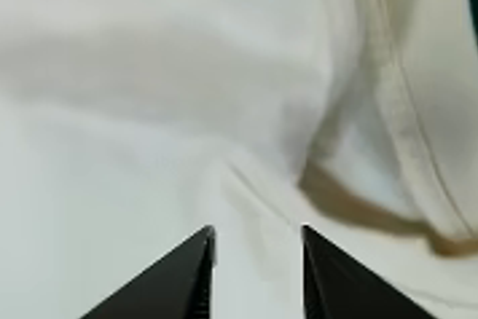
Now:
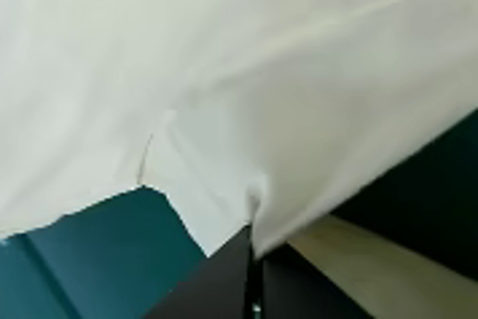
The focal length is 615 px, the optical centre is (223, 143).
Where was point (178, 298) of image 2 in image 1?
on the gripper
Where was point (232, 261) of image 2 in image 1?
on the gripper
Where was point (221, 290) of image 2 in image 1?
on the gripper
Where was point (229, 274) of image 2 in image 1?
on the gripper
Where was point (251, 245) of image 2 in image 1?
on the gripper
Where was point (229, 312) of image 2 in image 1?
on the gripper
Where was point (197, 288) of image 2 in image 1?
on the gripper
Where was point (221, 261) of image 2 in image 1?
on the gripper
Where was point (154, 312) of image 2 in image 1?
on the gripper
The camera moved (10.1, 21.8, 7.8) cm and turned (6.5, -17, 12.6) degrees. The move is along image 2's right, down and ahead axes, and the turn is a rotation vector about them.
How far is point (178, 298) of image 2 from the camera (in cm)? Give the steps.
Match in image 1: it moves with the camera, so can't triangulate
Depth by eye ≈ 12.0 cm
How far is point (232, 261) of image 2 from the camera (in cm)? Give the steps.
Match in image 1: it moves with the camera, so can't triangulate
Depth by eye ≈ 13.8 cm
